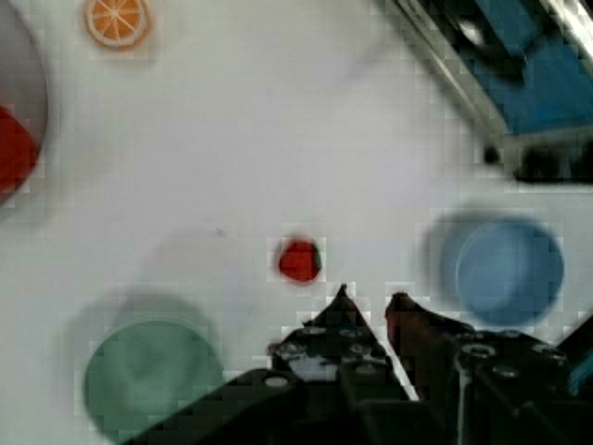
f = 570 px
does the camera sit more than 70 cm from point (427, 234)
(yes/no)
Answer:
No
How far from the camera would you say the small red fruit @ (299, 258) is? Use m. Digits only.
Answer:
0.455
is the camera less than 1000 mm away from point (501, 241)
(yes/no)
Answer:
Yes
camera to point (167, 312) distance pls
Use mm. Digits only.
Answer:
446
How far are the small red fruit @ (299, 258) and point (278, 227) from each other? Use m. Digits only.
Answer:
0.030
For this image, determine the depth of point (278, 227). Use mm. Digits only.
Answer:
452
